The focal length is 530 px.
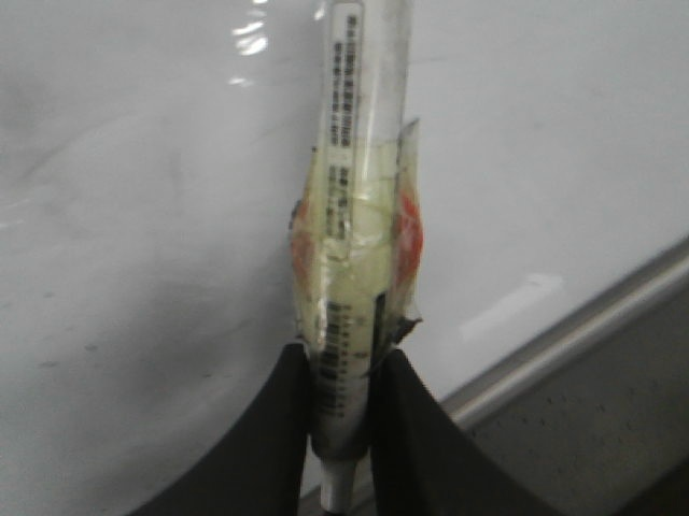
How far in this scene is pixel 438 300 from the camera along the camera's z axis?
178 millimetres

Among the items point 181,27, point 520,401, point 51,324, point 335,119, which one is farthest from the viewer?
point 520,401

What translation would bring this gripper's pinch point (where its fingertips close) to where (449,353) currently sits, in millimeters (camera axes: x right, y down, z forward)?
(38, 9, 74)

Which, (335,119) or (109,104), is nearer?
(335,119)

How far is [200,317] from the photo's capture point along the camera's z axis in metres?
0.15

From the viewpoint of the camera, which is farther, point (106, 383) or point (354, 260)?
point (106, 383)

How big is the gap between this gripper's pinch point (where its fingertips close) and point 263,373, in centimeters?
6.0

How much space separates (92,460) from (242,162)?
0.11 meters

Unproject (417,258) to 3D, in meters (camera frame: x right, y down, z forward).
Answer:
(0.015, 0.005, 0.110)

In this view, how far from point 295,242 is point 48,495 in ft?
0.43

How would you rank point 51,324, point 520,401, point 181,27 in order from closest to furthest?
point 181,27, point 51,324, point 520,401

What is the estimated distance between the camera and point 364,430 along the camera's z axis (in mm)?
108

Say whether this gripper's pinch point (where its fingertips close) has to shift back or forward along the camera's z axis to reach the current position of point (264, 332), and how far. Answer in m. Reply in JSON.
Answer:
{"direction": "forward", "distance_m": 0.046}

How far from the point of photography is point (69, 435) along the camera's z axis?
0.529ft

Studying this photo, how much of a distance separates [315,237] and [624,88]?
0.12 m

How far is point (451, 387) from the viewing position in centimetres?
19.9

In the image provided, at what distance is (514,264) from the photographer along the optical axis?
0.592 ft

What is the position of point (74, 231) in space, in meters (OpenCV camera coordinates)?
(-0.068, -0.001, 0.135)

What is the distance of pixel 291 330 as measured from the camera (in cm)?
16.5

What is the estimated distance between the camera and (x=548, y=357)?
208 millimetres

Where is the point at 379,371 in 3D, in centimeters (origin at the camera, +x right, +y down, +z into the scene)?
(0.7, 2.6, 10.2)

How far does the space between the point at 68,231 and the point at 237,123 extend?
1.99 inches

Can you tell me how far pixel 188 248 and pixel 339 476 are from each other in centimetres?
7.1

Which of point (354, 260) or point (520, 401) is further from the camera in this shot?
point (520, 401)

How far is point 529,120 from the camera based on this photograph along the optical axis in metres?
0.16

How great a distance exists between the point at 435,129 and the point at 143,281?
91 millimetres

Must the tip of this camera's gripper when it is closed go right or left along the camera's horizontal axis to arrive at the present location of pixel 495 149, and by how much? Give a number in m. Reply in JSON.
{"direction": "right", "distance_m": 0.045}
